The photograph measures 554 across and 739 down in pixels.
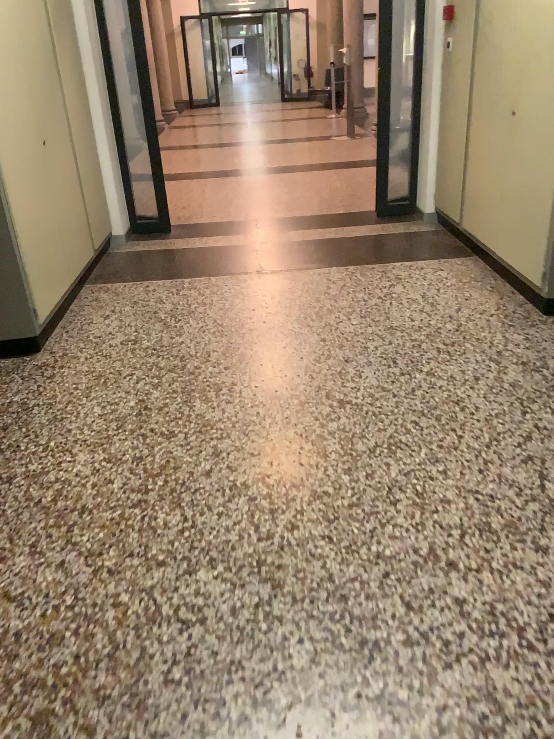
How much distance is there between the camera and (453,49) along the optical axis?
416 centimetres

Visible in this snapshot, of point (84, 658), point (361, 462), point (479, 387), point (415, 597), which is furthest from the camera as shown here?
point (479, 387)

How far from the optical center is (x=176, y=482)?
86.5 inches

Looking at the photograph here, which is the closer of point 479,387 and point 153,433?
point 153,433

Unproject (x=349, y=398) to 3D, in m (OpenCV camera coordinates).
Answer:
(0.32, 0.16, 2.63)

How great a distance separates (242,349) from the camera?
10.2ft

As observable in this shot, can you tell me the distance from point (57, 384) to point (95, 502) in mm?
967

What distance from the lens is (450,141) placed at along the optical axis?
4371 mm

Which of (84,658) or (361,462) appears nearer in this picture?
(84,658)

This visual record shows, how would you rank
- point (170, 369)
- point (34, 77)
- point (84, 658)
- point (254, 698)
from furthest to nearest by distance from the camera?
point (34, 77) > point (170, 369) > point (84, 658) > point (254, 698)

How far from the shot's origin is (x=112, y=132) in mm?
4867

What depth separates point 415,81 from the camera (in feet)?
15.9

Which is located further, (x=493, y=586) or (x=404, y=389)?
(x=404, y=389)

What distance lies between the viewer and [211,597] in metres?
1.72

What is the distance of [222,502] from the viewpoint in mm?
2084

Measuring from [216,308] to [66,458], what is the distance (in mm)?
1514

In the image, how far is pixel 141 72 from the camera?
4750 millimetres

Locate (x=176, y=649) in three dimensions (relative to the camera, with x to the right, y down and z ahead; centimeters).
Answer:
(-26, 74, 157)

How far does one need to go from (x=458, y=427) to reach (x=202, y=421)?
103 centimetres

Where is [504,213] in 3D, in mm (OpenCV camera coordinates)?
(1327, -855, 3549)

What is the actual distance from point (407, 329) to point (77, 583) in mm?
2080

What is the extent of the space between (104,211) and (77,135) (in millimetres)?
679

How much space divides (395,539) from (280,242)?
3181 mm
